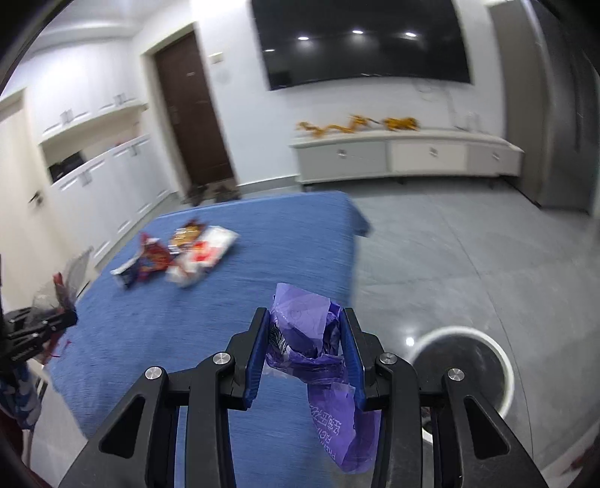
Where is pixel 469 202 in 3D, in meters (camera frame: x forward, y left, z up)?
(1.228, -1.100, 0.358)

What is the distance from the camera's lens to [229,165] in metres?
2.43

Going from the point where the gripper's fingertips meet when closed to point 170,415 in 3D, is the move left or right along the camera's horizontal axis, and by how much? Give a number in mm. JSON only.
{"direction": "left", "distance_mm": 48}

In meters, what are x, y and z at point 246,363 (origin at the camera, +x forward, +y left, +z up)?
(0.075, 0.021, -0.038)

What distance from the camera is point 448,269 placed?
84.5cm

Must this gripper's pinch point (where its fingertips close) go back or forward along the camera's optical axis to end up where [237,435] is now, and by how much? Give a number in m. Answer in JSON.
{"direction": "forward", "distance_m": 0.024}

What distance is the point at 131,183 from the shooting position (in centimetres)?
183.1

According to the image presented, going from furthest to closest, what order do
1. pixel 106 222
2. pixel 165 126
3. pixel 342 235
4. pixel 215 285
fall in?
pixel 165 126 → pixel 106 222 → pixel 342 235 → pixel 215 285

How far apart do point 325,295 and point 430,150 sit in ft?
4.87

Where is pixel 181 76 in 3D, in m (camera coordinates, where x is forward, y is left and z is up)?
(1.752, 1.393, 2.048)

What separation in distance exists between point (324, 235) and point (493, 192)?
1.74 metres

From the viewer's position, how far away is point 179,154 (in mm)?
2380

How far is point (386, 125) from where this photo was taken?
1.36m

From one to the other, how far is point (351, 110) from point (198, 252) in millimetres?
1573

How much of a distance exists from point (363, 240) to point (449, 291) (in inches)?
19.37

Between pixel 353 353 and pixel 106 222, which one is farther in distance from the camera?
pixel 106 222

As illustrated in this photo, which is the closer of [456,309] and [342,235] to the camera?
[342,235]

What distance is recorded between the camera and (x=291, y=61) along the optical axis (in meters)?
1.18

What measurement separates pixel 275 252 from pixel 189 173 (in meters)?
2.82

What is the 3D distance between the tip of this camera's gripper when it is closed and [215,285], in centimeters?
23.5

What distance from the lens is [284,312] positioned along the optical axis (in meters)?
0.11

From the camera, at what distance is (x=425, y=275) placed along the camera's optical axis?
0.85 metres

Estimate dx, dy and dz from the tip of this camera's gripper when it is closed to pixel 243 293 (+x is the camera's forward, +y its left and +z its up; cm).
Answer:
(17.1, 8.2, -1.3)

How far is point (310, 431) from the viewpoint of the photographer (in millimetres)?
154

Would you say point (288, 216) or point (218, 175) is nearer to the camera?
point (288, 216)

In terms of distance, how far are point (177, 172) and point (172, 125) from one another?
24.48 inches

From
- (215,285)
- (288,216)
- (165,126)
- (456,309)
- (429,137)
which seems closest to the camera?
(215,285)
